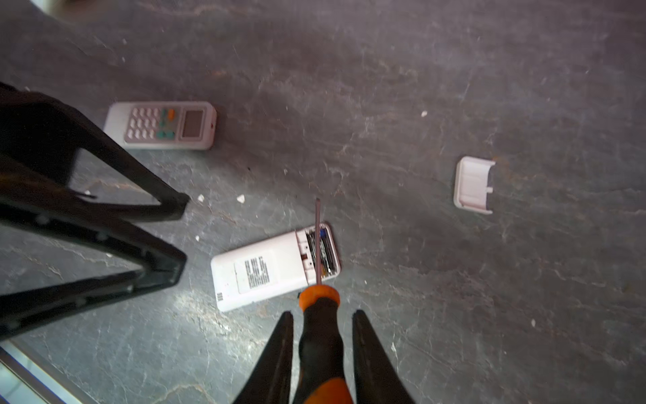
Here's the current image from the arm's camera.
[request] Tell me if the remote at column 167, row 125 would slide into a 4 centimetres opening without touching the sides.
Options: No | Yes
[reply] No
[request] Quick question, how long is the remote at column 167, row 125?
Options: 14.0 centimetres | 7.9 centimetres | 4.5 centimetres | 2.5 centimetres
[reply] 14.0 centimetres
[request] Give me the range from the camera to the screwdriver at column 321, row 377.
Options: 10.0 centimetres | 2.5 centimetres | 3.9 centimetres | 6.3 centimetres
[reply] 6.3 centimetres
[request] Estimate the camera's range to the remote at column 167, row 125.
Options: 3.3 centimetres | 27.6 centimetres | 13.6 centimetres | 6.7 centimetres
[reply] 27.6 centimetres
[request] i need the depth for the detached white cover at column 472, row 174
Options: 25.7 centimetres | 9.6 centimetres | 42.0 centimetres | 15.7 centimetres
[reply] 25.7 centimetres
